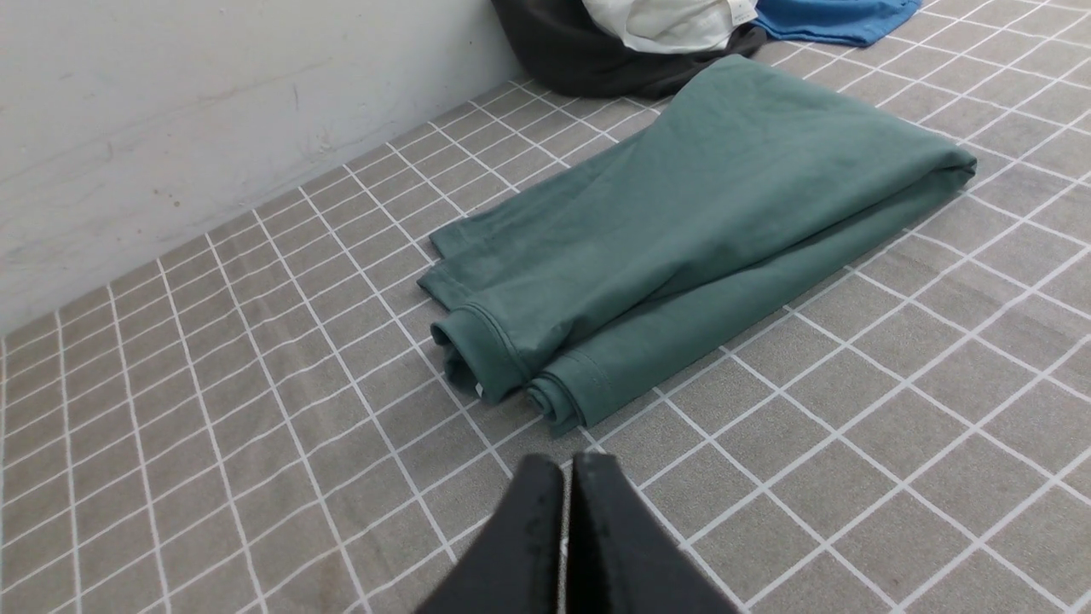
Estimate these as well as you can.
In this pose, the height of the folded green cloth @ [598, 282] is 5.2 cm.
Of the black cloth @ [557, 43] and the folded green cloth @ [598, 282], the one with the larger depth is the black cloth.
